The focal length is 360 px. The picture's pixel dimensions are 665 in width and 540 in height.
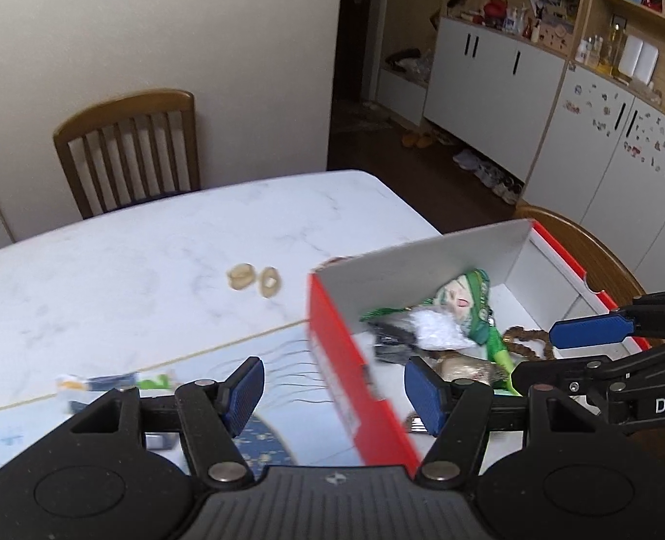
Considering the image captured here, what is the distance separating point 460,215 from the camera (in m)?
1.93

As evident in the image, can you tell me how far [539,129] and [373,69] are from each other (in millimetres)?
1642

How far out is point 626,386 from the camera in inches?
4.18

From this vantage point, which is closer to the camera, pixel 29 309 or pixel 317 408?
pixel 317 408

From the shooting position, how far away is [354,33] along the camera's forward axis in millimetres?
2560

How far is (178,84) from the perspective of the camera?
3.194 feet

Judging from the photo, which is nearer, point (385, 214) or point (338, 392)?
point (338, 392)

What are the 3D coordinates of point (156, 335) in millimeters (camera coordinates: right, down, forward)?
(-191, 70, 358)

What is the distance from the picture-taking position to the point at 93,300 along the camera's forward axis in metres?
0.38

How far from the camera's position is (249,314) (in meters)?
0.39

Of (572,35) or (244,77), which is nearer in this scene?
(244,77)

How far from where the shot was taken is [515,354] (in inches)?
13.94

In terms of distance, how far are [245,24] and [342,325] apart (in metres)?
1.10

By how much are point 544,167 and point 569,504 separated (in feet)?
6.95

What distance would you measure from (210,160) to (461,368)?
1.16m

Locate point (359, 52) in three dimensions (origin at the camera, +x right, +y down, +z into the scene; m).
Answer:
(0.227, -1.856, 2.700)

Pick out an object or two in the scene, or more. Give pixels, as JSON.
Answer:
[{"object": "brown bead string", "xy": [528, 336]}]

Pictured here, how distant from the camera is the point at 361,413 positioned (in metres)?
0.26
